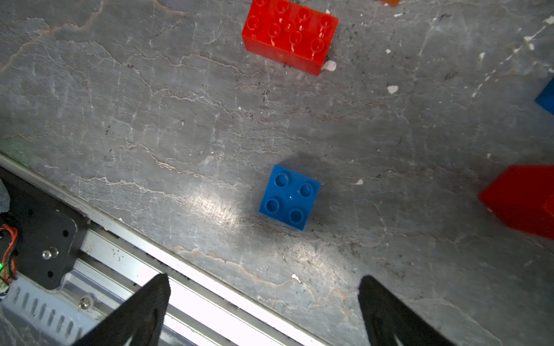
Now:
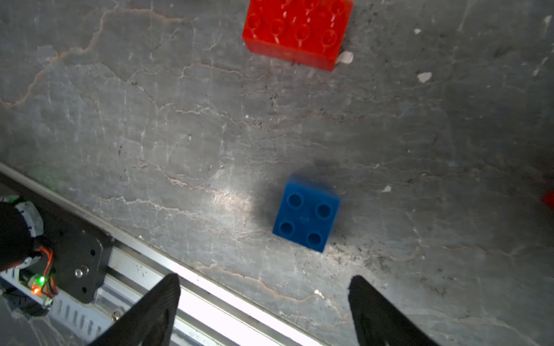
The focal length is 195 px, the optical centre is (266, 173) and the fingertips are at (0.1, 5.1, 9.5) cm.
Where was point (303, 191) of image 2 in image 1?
[288, 172]
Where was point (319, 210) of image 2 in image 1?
[302, 190]
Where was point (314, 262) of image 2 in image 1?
[293, 247]
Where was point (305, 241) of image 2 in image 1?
[287, 218]
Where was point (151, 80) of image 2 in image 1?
[148, 64]
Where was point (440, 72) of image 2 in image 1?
[404, 86]
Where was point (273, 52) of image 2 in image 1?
[268, 52]
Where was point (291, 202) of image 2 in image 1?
[277, 181]
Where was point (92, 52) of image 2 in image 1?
[88, 31]
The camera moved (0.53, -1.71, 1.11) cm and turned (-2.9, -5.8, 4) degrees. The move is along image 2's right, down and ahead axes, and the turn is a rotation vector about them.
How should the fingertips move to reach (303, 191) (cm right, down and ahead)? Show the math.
Match in image 1: (288, 172)
Lens distortion: small
Corrected for the turn = (288, 172) rotated by (2.9, 5.8, -4) degrees = (308, 160)
Parallax in y = 160 - 191 = -31 px
Pixels from centre = 160 - 173 = -13 px
Depth = (focal length · move down - pixels from centre · move ahead) / parallax = (195 · (-1.71) - (-13) · 1.11) / (-31) = (-333.45 - (-14.43)) / (-31) = -319.02 / (-31) = 10.3 cm
Right of the camera = (x - centre x) · depth / focal length = (303 - 266) · 10.3 / 195 = 2.0 cm
Down from the camera = (y - centre y) · depth / focal length = (191 - 173) · 10.3 / 195 = 1.0 cm
From the fingertips = (right, down, depth) - fingertips = (2.0, 1.0, 10.3) - (0.1, 5.1, 9.5) = (1.9, -4.1, 0.8) cm
Between the fingers? no
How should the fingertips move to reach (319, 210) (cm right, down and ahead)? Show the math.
Match in image 1: (302, 190)
Lens distortion: small
Corrected for the turn = (302, 190) rotated by (2.9, 5.8, -4) degrees = (324, 177)
Parallax in y = 177 - 210 = -33 px
Pixels from centre = 177 - 173 = 4 px
Depth = (focal length · move down - pixels from centre · move ahead) / parallax = (195 · (-1.71) - 4 · 1.11) / (-33) = (-333.45 - 4.44) / (-33) = -337.89 / (-33) = 10.2 cm
Right of the camera = (x - centre x) · depth / focal length = (319 - 266) · 10.2 / 195 = 2.8 cm
Down from the camera = (y - centre y) · depth / focal length = (210 - 173) · 10.2 / 195 = 1.9 cm
From the fingertips = (right, down, depth) - fingertips = (2.8, 1.9, 10.2) - (0.1, 5.1, 9.5) = (2.7, -3.2, 0.7) cm
Between the fingers? no
